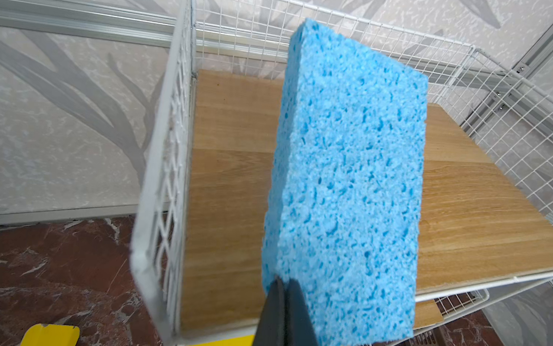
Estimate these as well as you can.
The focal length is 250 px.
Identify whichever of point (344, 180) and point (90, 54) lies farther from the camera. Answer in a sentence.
Of the two, point (344, 180) and point (90, 54), the farther is point (90, 54).
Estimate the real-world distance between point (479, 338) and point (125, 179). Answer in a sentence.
Going straight from point (479, 338) to point (125, 179) covers 84.6 cm.
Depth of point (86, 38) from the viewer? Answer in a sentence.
The camera is separated from point (86, 38) by 33.2 cm.
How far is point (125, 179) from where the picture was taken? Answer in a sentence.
Point (125, 179) appears at a camera distance of 53.9 cm.
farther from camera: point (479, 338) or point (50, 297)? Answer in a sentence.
Between point (50, 297) and point (479, 338), the one that lies farther from the camera is point (479, 338).
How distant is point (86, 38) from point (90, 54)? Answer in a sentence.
Going straight from point (90, 54) to point (86, 38) covers 2.1 cm.
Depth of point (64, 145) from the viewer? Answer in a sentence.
Point (64, 145) appears at a camera distance of 44.6 cm.
